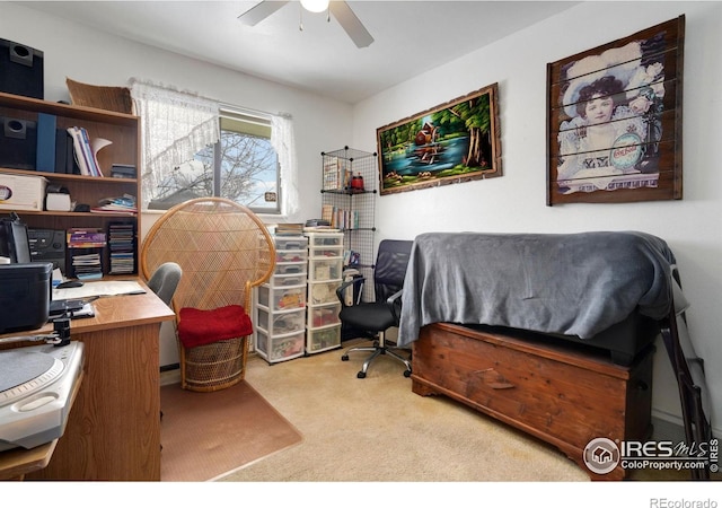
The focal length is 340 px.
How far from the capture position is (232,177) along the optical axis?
9.67ft

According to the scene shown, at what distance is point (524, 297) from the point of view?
5.58 ft

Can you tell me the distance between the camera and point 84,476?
45.2 inches

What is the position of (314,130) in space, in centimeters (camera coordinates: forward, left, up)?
(335, 47, 123)

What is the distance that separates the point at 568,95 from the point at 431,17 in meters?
0.98

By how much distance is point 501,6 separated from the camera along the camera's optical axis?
204 cm

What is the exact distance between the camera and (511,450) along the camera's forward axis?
1664mm

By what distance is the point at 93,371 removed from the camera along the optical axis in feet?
3.68

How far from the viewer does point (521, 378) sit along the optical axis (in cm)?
174

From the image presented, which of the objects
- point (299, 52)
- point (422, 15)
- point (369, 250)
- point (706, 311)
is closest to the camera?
point (706, 311)

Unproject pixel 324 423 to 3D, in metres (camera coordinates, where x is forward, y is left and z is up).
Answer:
(1.89, 0.21, -0.95)

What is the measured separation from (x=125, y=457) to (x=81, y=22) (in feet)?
8.70

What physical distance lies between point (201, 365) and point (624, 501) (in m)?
2.26

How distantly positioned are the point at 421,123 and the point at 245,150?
5.15 ft

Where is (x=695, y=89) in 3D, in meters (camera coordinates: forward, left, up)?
(1.64, -1.63, 0.80)

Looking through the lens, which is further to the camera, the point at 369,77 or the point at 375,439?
the point at 369,77

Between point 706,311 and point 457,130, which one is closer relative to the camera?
point 706,311

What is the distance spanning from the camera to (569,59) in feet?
6.63

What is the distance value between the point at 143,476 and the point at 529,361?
5.75 feet

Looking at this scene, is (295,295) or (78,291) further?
(295,295)

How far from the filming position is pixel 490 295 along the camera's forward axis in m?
1.83

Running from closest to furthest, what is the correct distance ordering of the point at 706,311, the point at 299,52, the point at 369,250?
the point at 706,311
the point at 299,52
the point at 369,250

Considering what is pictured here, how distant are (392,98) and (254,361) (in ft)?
8.80
